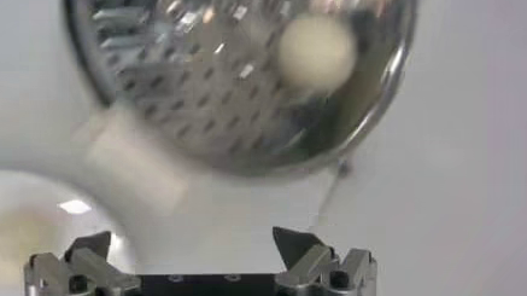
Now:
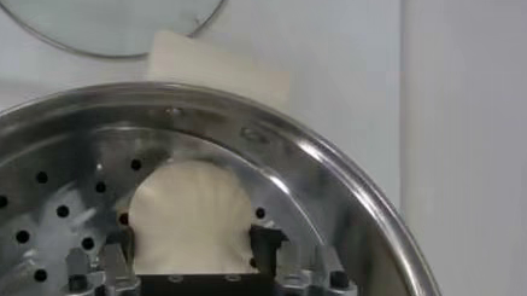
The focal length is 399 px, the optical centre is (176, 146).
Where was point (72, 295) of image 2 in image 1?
on the gripper
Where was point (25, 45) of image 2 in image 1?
out of view
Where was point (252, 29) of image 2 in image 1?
out of view
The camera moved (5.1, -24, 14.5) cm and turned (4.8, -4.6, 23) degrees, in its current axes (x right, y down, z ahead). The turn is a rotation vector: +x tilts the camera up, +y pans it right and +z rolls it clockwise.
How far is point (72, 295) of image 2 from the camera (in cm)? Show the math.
In image 1: it moves with the camera, so can't triangulate
Depth by eye ≈ 14.6 cm
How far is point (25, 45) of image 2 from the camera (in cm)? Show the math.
In image 1: out of view, so can't triangulate
Depth by eye ≈ 37.7 cm
